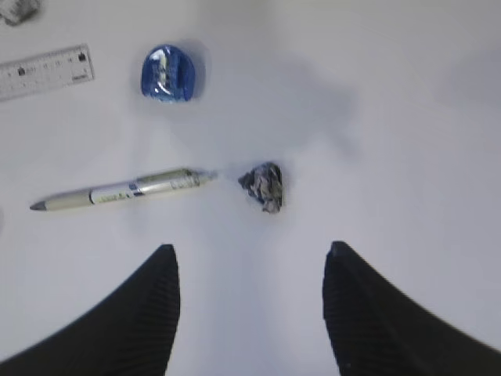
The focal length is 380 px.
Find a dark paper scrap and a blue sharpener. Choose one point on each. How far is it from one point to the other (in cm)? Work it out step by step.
Dark paper scrap: pixel (263, 185), depth ≈ 26.4 cm
Blue sharpener: pixel (167, 74), depth ≈ 27.5 cm
Difference across the image ≈ 10.5 cm
Depth difference = 27.5 − 26.4 = 1.1 cm
Straight-line distance = √(difference across the image² + depth difference²) = √(10.5² + 1.1²) = 10.6 cm
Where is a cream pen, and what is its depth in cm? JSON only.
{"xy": [124, 190], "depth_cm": 29.2}
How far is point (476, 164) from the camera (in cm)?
26.5
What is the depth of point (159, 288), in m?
0.10
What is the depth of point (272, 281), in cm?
28.9
